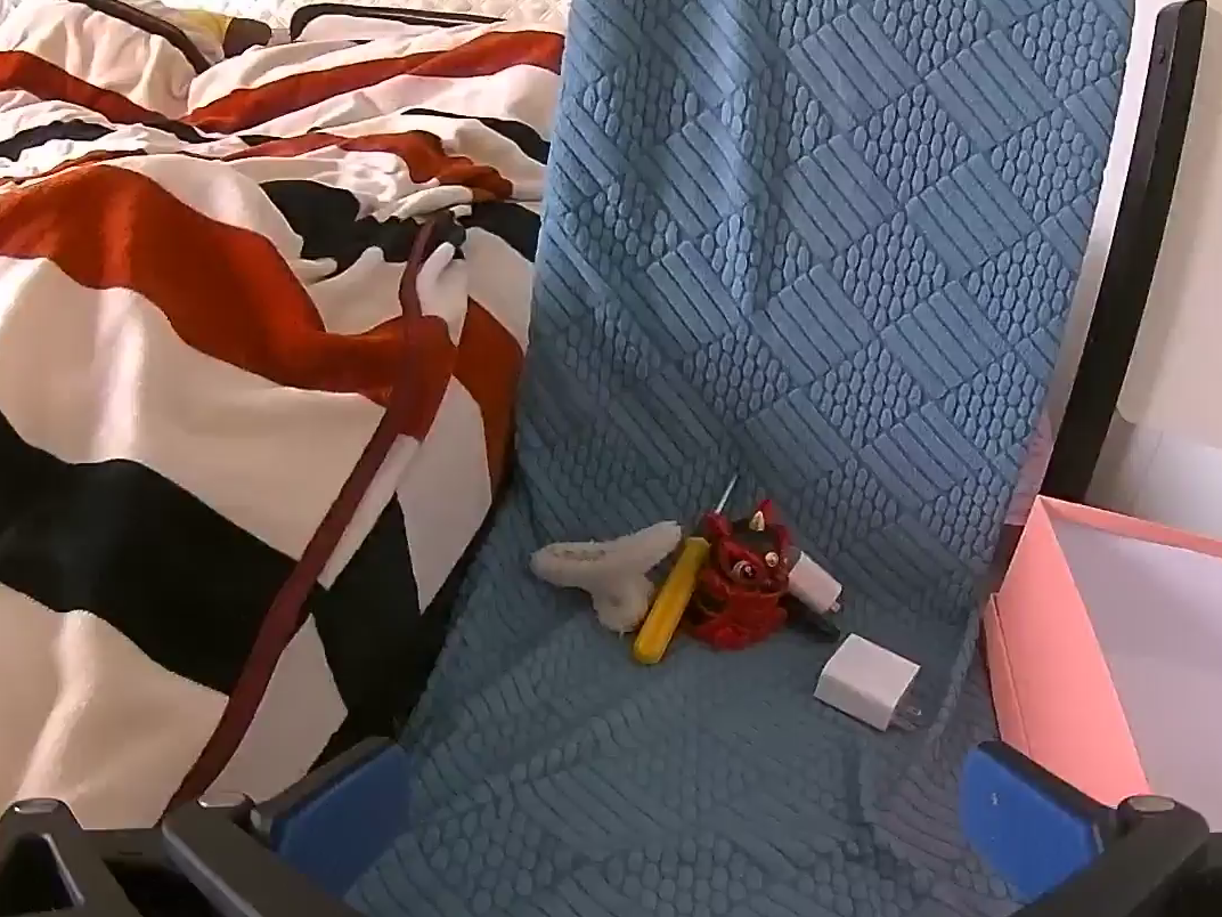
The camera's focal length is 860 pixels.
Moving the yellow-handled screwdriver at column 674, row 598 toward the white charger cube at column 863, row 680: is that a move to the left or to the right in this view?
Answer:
Right
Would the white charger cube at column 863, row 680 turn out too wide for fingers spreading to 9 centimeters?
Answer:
No
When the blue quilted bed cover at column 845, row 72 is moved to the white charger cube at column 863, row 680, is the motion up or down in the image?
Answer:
Down
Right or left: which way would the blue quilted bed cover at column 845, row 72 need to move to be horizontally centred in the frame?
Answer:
Left
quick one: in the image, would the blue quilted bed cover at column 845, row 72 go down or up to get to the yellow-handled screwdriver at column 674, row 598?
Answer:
Down
